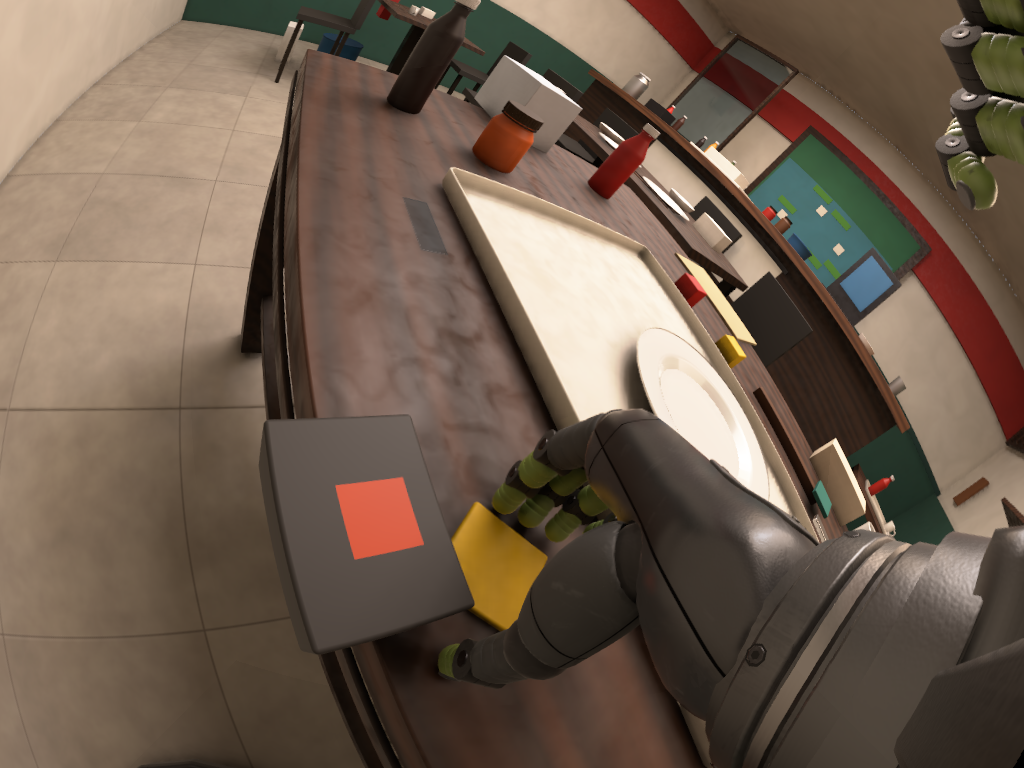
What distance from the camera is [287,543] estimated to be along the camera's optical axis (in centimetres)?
10.6

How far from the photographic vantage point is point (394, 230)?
0.967 feet

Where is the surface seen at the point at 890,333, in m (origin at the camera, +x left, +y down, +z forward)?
(-3.772, -0.503, 2.816)

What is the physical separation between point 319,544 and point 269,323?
0.822 meters

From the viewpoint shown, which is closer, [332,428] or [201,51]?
[332,428]

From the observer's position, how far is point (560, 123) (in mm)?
668

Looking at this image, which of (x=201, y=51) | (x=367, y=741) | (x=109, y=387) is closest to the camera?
(x=367, y=741)

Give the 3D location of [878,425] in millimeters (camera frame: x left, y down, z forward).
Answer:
(-2019, 229, 1606)

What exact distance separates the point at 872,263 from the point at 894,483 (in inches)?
96.69

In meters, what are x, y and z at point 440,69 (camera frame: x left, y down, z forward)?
(0.095, -0.417, 0.425)

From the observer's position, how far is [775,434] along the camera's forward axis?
576 millimetres

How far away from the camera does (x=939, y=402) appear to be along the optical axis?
2.397m

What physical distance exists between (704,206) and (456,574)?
9.231 feet

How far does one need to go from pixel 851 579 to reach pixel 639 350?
1.091 feet

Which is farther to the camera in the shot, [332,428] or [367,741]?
[367,741]

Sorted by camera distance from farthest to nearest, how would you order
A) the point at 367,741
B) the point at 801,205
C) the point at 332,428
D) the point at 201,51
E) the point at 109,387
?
1. the point at 801,205
2. the point at 201,51
3. the point at 109,387
4. the point at 367,741
5. the point at 332,428

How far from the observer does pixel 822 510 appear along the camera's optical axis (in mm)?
483

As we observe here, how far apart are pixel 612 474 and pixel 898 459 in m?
4.645

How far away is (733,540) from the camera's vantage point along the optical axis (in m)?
0.067

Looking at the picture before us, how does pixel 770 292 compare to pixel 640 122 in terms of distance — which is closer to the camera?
pixel 770 292

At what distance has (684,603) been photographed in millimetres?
65

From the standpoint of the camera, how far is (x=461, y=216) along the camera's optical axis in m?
0.351

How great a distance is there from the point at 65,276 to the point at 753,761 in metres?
1.473
